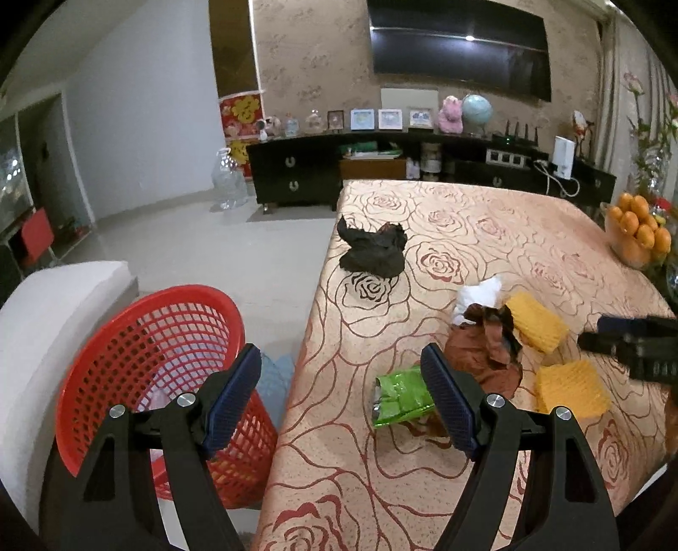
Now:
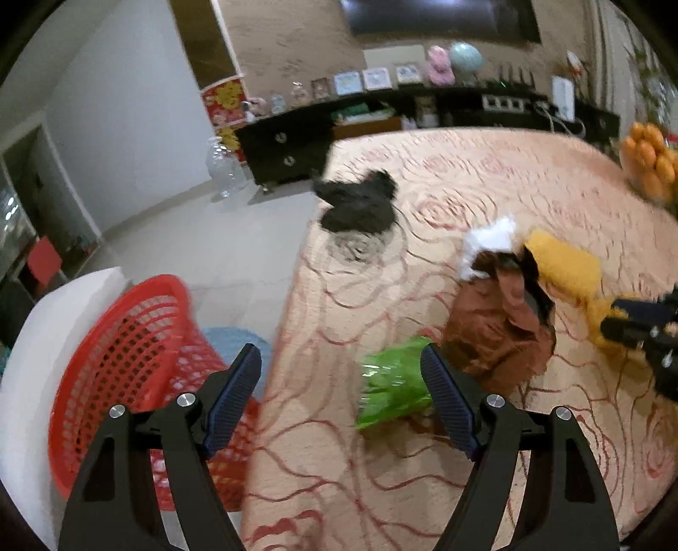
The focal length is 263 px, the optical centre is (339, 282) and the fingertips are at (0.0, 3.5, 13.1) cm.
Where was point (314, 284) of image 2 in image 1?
[332, 313]
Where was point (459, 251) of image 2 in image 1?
[453, 301]
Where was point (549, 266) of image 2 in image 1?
[523, 321]
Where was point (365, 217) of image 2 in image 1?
[381, 264]
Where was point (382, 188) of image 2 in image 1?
[396, 240]
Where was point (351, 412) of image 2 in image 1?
[364, 418]
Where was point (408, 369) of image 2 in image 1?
[413, 387]
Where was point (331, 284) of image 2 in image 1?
[347, 316]
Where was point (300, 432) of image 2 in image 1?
[321, 433]
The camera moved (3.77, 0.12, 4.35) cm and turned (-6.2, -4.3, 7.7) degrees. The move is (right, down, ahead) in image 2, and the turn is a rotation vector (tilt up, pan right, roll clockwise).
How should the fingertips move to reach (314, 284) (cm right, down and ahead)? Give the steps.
Same point in image 1: (332, 313)
Lens distortion: small
Without the rotation = (332, 313) rotated by (6.2, 4.3, -7.7) degrees = (354, 284)
Parallax in x = 354 - 314 = 40 px
Pixels from centre = 354 - 339 = 15 px
Depth = (focal length * move right - pixels from centre * move ahead) / parallax = (263 * 3.77 - 15 * 4.35) / 40 = (991.51 - 65.25) / 40 = 926.26 / 40 = 23.2 cm
Right of the camera = (x - centre x) * depth / focal length = (314 - 339) * 23.2 / 263 = -2.2 cm
Down from the camera = (y - centre y) * depth / focal length = (284 - 282) * 23.2 / 263 = 0.2 cm
Offset = (right, down, depth) - fingertips = (-2.2, 0.2, 23.2) - (0.0, 3.5, 13.1) = (-2.2, -3.3, 10.1) cm
If I closed now, would that point be between the fingertips? no
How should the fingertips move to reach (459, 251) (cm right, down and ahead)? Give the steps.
Same point in image 1: (453, 301)
Lens distortion: too large to triangulate
Depth by eye: about 21.4 cm
Right of the camera: about 10.6 cm
Down from the camera: about -2.7 cm
Offset = (right, down, depth) - fingertips = (10.6, -2.7, 21.4) - (0.0, 3.5, 13.1) = (10.6, -6.2, 8.3) cm
If I closed now, would that point be between the fingertips? no
